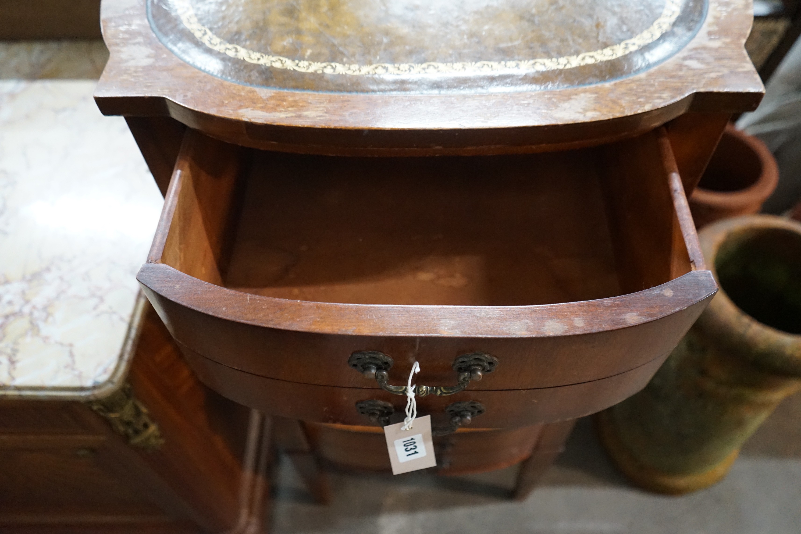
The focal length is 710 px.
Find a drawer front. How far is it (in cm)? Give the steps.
Pixel: (432, 350)
Edge pixels: (172, 334), (677, 342)
Apparent span = sqrt((677 - 172)^2 + (342 - 334)^2) = 505 px
Real span ≈ 37.4 cm
Distance from the camera = focal length * real span / apparent span = 710 * 37.4 / 505 = 52.6 cm
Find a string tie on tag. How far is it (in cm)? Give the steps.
Pixel: (411, 399)
Edge pixels: (408, 429), (415, 362)
Apparent span = sqrt((415 - 408)^2 + (429 - 362)^2) = 67 px
Real span ≈ 5.5 cm
Distance from the camera = focal length * real span / apparent span = 710 * 5.5 / 67 = 58.3 cm
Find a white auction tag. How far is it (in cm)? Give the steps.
Pixel: (410, 446)
Edge pixels: (406, 472), (416, 418)
Apparent span = sqrt((416 - 406)^2 + (472 - 418)^2) = 55 px
Real span ≈ 4.9 cm
Distance from the camera = focal length * real span / apparent span = 710 * 4.9 / 55 = 63.3 cm
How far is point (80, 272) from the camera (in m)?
0.730
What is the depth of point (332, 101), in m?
0.568
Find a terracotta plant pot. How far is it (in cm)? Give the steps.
Pixel: (735, 179)
Edge pixels: (698, 227), (763, 142)
Apparent span = sqrt((763 - 698)^2 + (227 - 142)^2) = 107 px
Real span ≈ 15.9 cm
Distance from the camera = focal length * real span / apparent span = 710 * 15.9 / 107 = 105.5 cm
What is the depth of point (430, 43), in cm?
60.5
